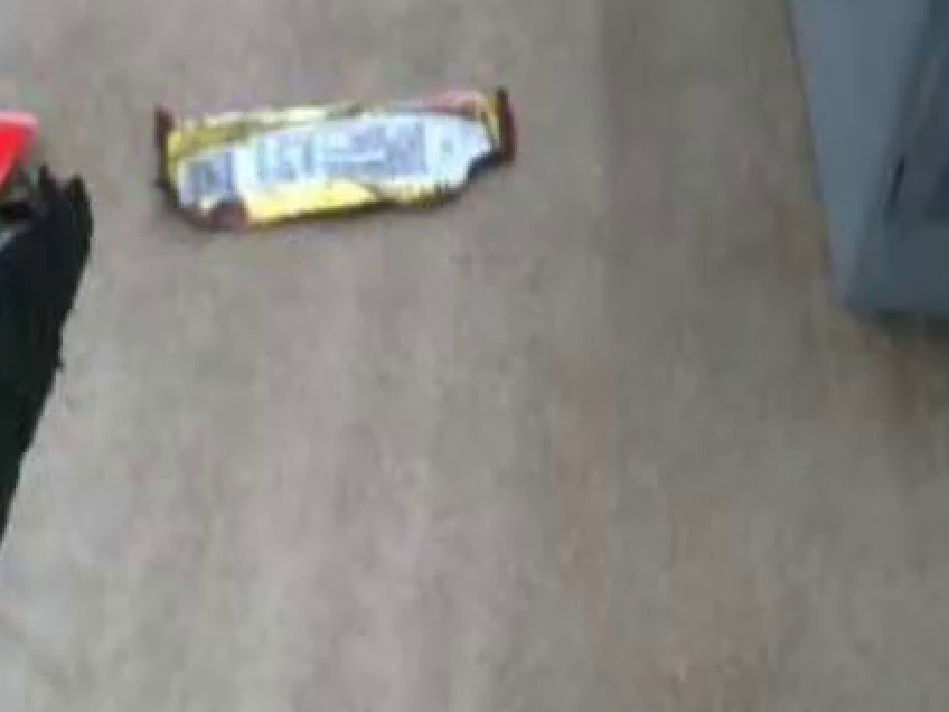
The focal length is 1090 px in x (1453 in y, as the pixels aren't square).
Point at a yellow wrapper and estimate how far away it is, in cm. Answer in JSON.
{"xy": [240, 171], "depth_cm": 61.6}
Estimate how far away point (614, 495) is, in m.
0.515
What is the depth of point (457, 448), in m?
0.528
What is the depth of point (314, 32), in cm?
69.8
